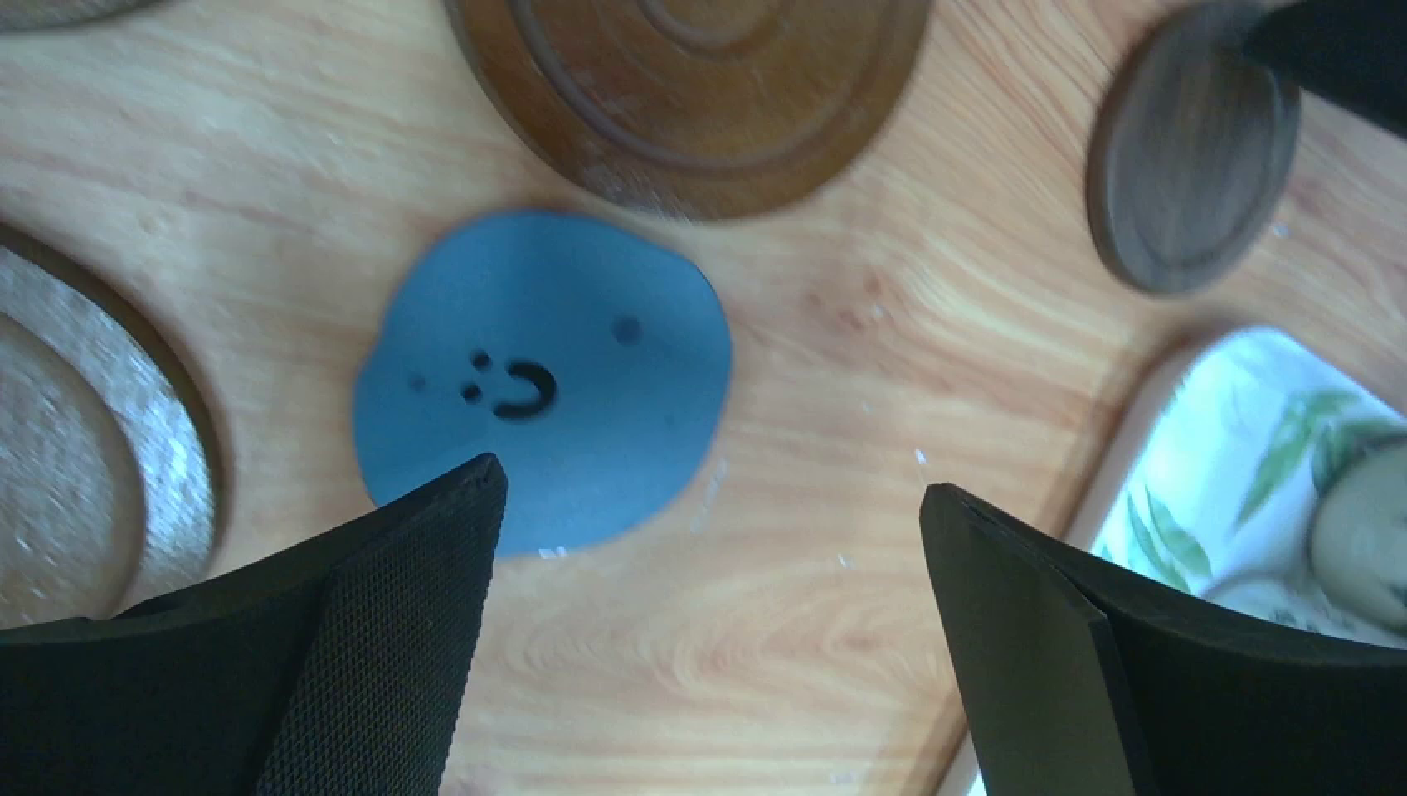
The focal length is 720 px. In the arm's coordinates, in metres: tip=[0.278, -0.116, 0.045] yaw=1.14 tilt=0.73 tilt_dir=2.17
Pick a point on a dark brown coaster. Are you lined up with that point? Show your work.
Dark brown coaster: at (110, 465)
Spot straight below the gripper: (655, 444)
Gap right in the image ~ -0.107 m
Gap up in the image ~ 0.011 m, after correcting for the viewing angle (in raw pixels, the point is below the landing spot)
Image right, in the arm's axes = (cos(yaw), sin(yaw)) = (cos(1.14), sin(1.14)) = (0.418, 0.909)
Image up, in the arm's axes = (-sin(yaw), cos(yaw)) = (-0.909, 0.418)
Move = gap right * image right + gap up * image up = -0.107 * (0.418, 0.909) + 0.011 * (-0.909, 0.418) = (-0.055, -0.093) m
New position = tip + move = (0.278, -0.116) + (-0.055, -0.093) = (0.223, -0.209) m
Distance to move = sqrt((-0.055)**2 + (-0.093)**2) = 0.108 m
Lined up (within 0.02 m)? 0.108 >= 0.02, so no
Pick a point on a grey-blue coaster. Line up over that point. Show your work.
Grey-blue coaster: at (550, 360)
Spot straight below the gripper: (655, 444)
Gap right in the image ~ -0.026 m
Gap up in the image ~ 0.023 m
Image right, in the arm's axes = (cos(yaw), sin(yaw)) = (cos(1.14), sin(1.14)) = (0.418, 0.909)
Image up, in the arm's axes = (-sin(yaw), cos(yaw)) = (-0.909, 0.418)
Move = gap right * image right + gap up * image up = -0.026 * (0.418, 0.909) + 0.023 * (-0.909, 0.418) = (-0.032, -0.014) m
New position = tip + move = (0.278, -0.116) + (-0.032, -0.014) = (0.246, -0.130) m
Distance to move = sqrt((-0.032)**2 + (-0.014)**2) = 0.035 m
Lined up before the move (within 0.02 m)? 0.035 >= 0.02, so no
